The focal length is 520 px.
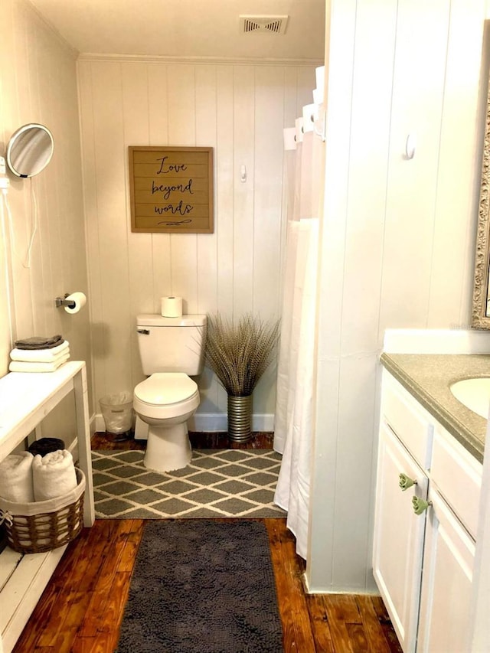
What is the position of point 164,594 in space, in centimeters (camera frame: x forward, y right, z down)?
(191, -30, 99)

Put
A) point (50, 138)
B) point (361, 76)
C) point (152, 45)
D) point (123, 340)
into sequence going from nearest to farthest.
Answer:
point (361, 76)
point (50, 138)
point (152, 45)
point (123, 340)

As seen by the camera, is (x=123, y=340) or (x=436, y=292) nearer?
(x=436, y=292)

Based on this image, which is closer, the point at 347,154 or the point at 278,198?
the point at 347,154

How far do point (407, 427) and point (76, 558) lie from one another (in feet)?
4.85

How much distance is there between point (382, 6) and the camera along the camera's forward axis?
5.24 ft

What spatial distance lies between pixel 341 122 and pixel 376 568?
1531 millimetres

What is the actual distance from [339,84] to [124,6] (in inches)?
49.4

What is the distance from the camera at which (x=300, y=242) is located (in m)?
2.28

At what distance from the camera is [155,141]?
3.10 meters

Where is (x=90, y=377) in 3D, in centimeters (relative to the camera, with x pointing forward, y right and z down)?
(334, -100, 33)

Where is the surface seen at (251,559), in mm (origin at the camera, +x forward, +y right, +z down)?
(2111, 27, 956)

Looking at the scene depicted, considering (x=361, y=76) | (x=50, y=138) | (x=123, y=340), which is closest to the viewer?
(x=361, y=76)

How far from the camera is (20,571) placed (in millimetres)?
1852

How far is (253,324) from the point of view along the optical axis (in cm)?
330

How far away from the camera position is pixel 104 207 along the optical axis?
3.15m

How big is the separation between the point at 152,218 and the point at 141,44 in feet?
3.09

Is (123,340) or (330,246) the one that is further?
(123,340)

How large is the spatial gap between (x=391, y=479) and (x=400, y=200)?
2.98ft

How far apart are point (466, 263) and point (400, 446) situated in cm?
67

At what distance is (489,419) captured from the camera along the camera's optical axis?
64 centimetres

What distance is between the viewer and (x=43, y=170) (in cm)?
246

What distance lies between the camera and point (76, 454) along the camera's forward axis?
2980mm
